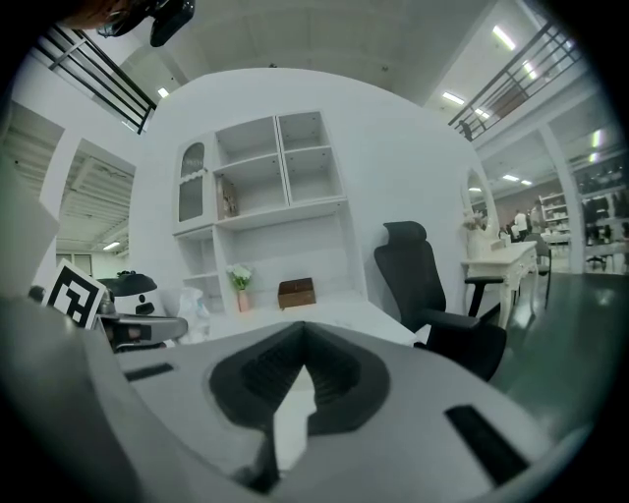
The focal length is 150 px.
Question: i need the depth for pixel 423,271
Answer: ~80.3 centimeters

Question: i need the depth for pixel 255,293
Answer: ~87.4 centimeters

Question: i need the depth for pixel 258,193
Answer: ~89.3 centimeters

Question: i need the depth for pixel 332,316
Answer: ~56.3 centimeters

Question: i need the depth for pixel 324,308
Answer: ~65.7 centimeters

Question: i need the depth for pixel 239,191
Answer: ~88.8 centimeters

